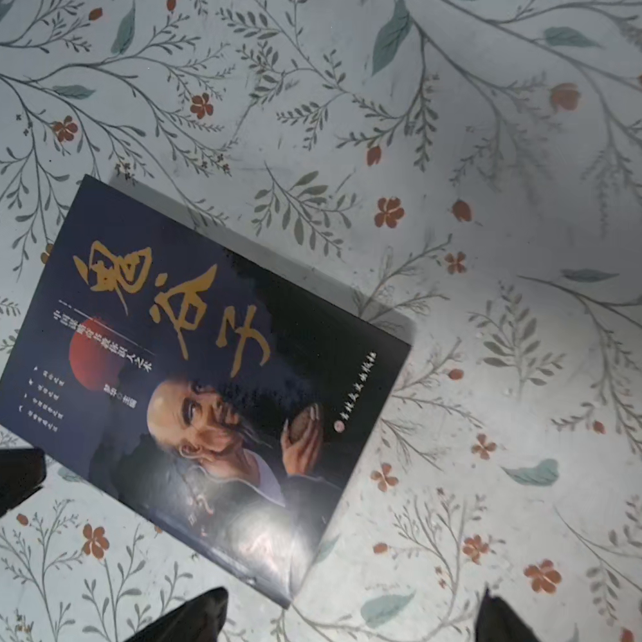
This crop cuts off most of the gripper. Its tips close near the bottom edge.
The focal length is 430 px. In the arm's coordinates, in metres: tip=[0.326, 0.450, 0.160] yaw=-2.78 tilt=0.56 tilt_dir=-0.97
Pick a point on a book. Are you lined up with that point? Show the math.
Book: at (190, 379)
Where the gripper would land: (394, 501)
Error right in the image ≈ -0.112 m
Error up in the image ≈ 0.062 m
Image right, in the arm's axes = (cos(yaw), sin(yaw)) = (cos(-2.78), sin(-2.78)) = (-0.935, -0.354)
Image up, in the arm's axes = (-sin(yaw), cos(yaw)) = (0.354, -0.935)
Move = error right × image right + error up × image up = -0.112 × (-0.935, -0.354) + 0.062 × (0.354, -0.935) = (0.127, -0.018) m
Goal = tip + move = (0.326, 0.450) + (0.127, -0.018) = (0.453, 0.432) m
Distance to move = √(0.127² + (-0.018)²) = 0.128 m
Lined up (within 0.02 m)? 0.128 ≥ 0.02, so no
